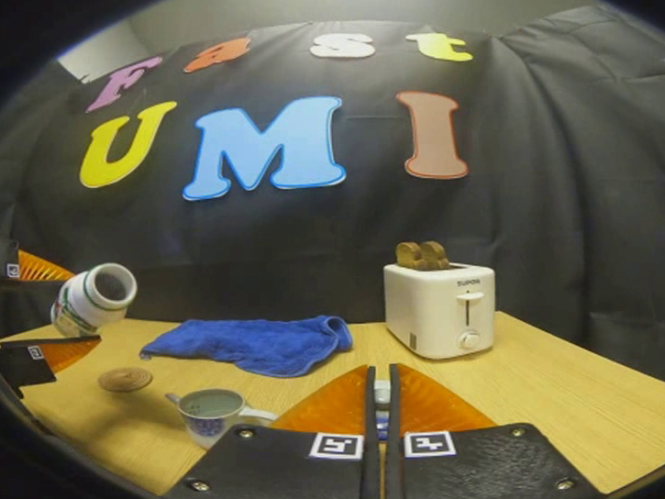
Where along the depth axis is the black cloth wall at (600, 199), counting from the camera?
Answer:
40.3 centimetres
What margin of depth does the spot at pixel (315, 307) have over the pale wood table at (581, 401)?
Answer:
45.2 centimetres
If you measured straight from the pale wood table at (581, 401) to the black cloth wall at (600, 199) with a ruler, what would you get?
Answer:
44.5 centimetres
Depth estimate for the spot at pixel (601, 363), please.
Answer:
25.2 centimetres
